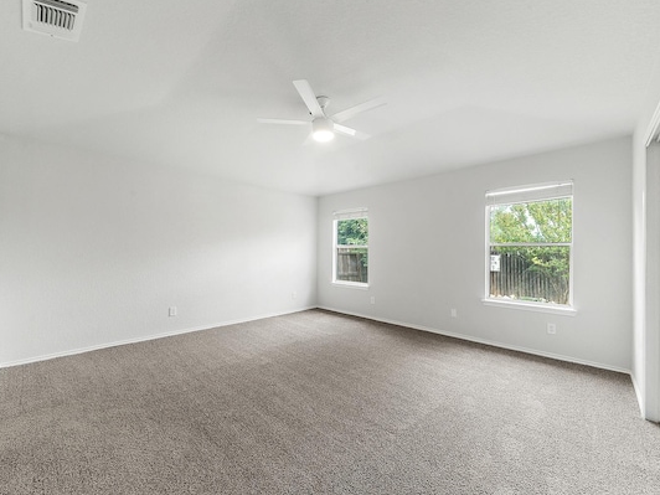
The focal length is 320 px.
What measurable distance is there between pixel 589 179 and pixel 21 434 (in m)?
5.37

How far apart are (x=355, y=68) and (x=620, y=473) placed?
288 cm

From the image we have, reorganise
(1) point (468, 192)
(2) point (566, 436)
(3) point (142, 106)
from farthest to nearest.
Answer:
(1) point (468, 192) > (3) point (142, 106) > (2) point (566, 436)

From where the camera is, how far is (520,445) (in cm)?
205

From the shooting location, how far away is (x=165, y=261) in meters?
4.53

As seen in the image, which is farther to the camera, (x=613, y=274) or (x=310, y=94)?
(x=613, y=274)

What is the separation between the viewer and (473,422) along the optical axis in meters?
2.33

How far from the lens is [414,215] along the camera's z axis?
503 cm

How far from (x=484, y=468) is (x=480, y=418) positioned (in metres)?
0.59

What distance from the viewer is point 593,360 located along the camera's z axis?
343 cm

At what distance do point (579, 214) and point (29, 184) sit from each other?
598 centimetres

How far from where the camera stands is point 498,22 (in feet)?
5.74

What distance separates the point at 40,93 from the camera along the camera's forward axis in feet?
8.32

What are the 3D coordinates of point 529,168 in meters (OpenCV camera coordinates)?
(2.36, -0.94, 3.88)

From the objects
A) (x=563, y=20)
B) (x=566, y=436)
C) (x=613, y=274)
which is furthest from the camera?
(x=613, y=274)

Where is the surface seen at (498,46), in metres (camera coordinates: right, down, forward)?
(1.00, -1.19, 1.94)

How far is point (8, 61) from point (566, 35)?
3431 mm

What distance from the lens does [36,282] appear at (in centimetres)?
353

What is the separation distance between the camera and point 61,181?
3704mm

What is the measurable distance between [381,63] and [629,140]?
2.86 metres

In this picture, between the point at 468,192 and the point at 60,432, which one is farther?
the point at 468,192

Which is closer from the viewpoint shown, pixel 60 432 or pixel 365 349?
pixel 60 432

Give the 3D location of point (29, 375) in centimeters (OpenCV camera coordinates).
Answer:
(-295, 125, 313)
